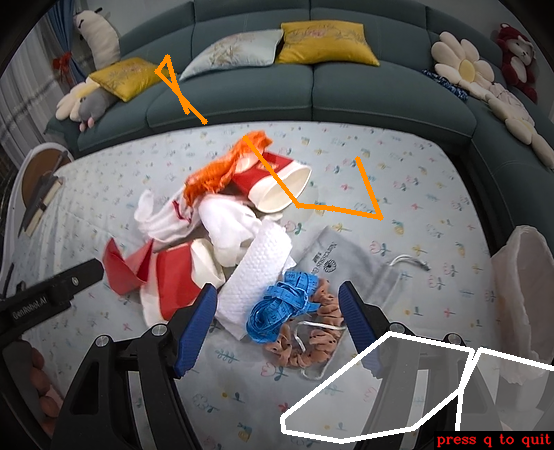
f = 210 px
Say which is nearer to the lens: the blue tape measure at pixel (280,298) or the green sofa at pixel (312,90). The blue tape measure
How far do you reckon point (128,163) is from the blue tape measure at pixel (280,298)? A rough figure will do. About 426 mm
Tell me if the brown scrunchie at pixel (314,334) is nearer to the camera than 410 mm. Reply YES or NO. YES
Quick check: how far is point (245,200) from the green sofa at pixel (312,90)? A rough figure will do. About 613 mm
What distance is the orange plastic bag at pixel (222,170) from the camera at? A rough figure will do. About 221 mm
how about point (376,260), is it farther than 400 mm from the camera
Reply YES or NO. NO
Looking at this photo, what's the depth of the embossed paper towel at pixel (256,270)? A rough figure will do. About 182 mm
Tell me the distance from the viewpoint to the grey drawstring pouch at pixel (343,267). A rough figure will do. About 208 mm
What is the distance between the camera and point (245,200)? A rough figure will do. About 233 mm
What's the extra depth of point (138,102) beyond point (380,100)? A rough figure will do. About 168 mm
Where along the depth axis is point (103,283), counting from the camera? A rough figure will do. About 221 mm
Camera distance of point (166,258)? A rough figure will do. About 199 mm
